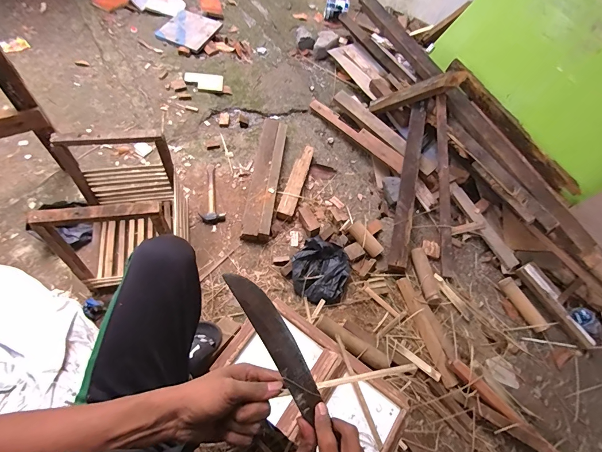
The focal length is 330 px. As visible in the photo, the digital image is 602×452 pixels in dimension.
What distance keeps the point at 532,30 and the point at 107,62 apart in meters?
1.857

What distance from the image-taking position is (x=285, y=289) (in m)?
1.079

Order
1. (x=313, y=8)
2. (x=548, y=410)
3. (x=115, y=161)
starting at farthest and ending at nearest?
(x=313, y=8) → (x=115, y=161) → (x=548, y=410)

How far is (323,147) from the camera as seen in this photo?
4.695ft

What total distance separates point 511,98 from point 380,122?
1.861 ft

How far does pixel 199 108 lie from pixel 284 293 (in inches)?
36.70

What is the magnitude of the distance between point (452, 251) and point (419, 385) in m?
0.470

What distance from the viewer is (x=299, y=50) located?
5.783 ft

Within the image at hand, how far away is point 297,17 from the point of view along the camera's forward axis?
6.417ft

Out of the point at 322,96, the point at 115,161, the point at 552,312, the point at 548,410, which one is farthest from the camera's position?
the point at 322,96

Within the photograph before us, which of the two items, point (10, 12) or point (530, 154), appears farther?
point (10, 12)

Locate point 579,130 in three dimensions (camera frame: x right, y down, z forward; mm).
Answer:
(1051, -358, 1284)

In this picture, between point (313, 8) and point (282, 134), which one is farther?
point (313, 8)

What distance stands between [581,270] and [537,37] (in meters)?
0.954

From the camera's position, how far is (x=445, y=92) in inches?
50.40

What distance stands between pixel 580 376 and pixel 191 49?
204.7 centimetres

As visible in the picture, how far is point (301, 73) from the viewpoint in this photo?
1.689 metres

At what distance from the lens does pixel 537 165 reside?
1.308 meters

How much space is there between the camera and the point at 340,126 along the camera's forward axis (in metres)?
1.412

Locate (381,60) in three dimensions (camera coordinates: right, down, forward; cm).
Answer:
(38.0, -78.4, 159.0)

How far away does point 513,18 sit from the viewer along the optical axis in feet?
4.676

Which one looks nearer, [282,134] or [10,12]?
[282,134]

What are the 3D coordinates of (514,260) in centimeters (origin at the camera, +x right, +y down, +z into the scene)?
(74.4, 12.1, 116.6)
